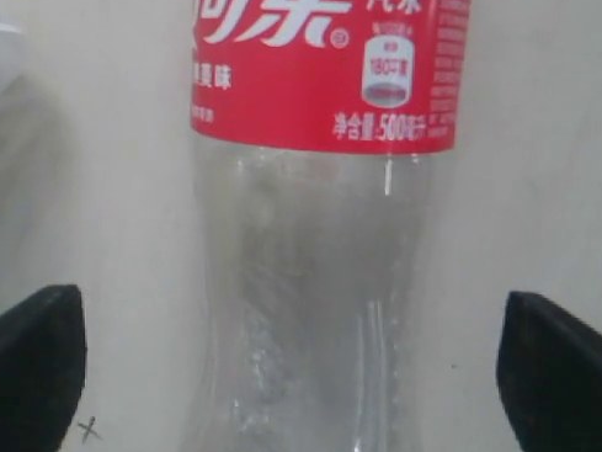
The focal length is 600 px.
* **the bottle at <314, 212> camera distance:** 7.1 inches.
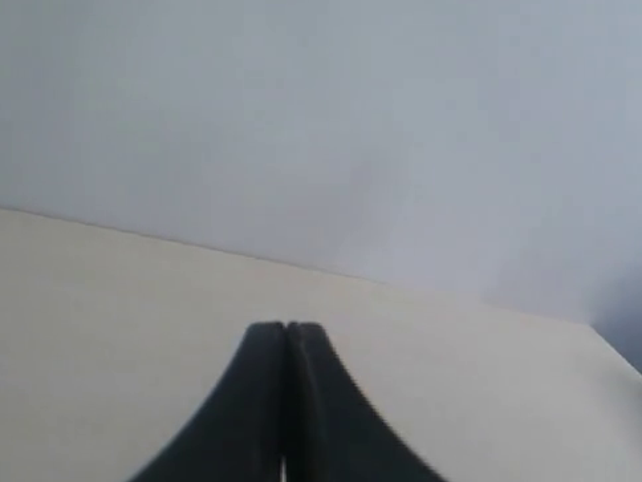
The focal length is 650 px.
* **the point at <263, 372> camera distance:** 3.8 inches.
